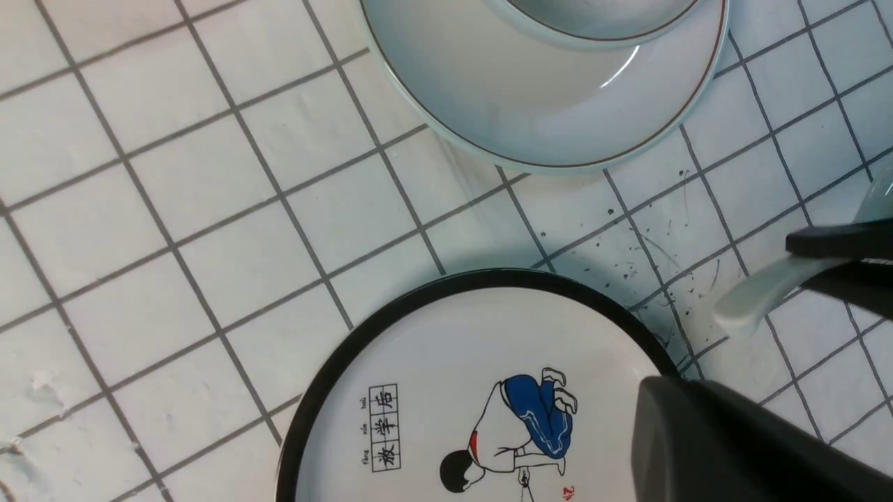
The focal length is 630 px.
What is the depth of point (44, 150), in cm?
24.6
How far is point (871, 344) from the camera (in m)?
0.347
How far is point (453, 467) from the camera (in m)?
0.278
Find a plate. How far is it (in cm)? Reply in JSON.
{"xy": [558, 104], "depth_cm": 29.3}
